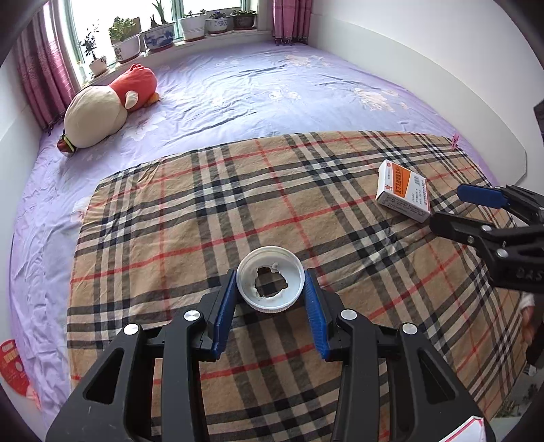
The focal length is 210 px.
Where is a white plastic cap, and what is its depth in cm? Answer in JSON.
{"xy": [270, 265], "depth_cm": 13.2}
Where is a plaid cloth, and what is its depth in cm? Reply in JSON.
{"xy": [203, 238], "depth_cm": 14.5}
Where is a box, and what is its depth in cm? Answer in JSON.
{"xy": [402, 190], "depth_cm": 15.2}
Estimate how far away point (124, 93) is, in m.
0.583
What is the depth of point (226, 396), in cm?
8.6
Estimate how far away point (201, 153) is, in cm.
20.0
